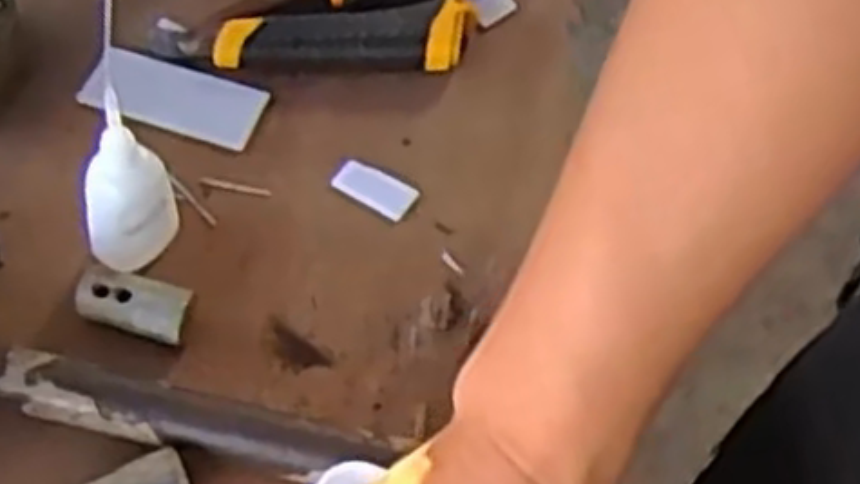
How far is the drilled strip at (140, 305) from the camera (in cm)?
57.3
